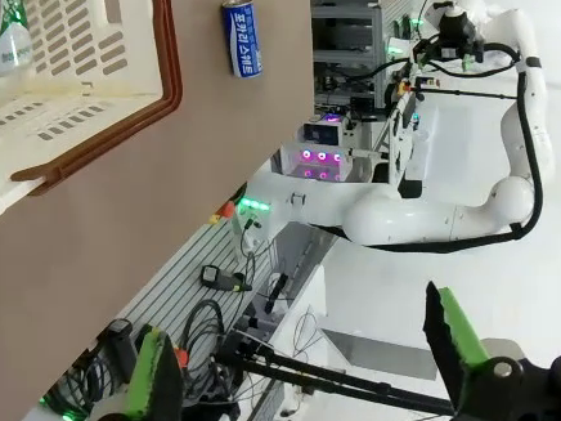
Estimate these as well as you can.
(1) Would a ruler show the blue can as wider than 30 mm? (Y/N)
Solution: Y
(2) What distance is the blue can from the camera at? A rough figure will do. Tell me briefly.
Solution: I'd estimate 757 mm.
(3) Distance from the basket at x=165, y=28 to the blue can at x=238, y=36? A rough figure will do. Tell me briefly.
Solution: Looks like 445 mm.
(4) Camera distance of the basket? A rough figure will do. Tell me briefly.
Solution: Somewhere near 335 mm.
